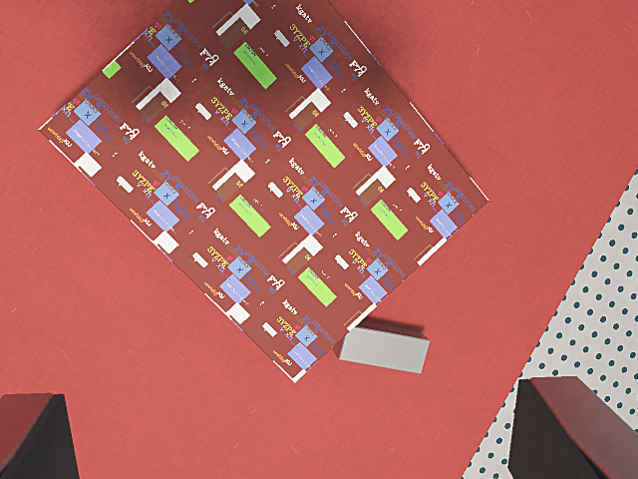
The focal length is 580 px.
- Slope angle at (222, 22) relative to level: 0 degrees
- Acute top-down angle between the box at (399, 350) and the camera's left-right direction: 14 degrees
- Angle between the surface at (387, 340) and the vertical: 90 degrees
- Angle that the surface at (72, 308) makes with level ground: 0 degrees
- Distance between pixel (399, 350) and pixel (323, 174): 15 cm
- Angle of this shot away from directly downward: 15 degrees
